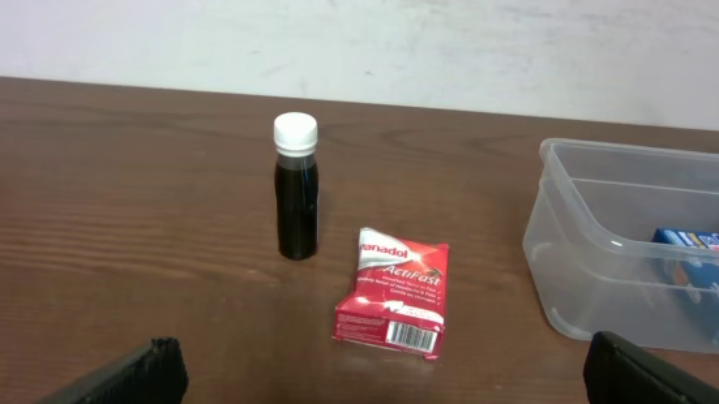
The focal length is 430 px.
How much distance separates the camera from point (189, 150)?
I'd say 471 mm.
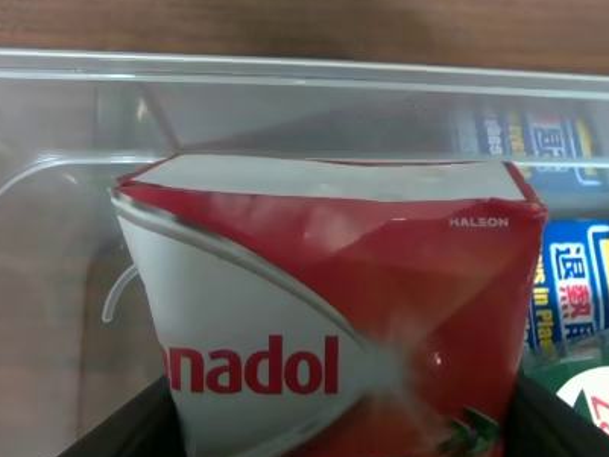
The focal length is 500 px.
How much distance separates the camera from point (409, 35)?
I'd say 204 mm.
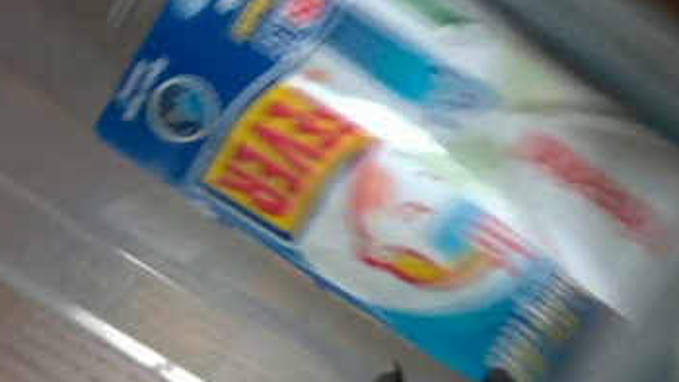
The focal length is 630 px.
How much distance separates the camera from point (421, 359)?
I'd say 252 mm.
